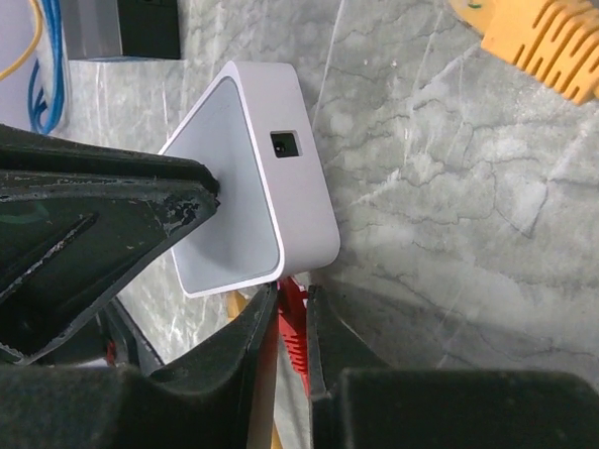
Fingertips to the white box @ (269, 237), what's the distance, in inches?
Approx. 1.0 inches
Q: lateral offset of the yellow plug @ (554, 37) from the end effector's fingertips. [inches]
1.8 inches to the right
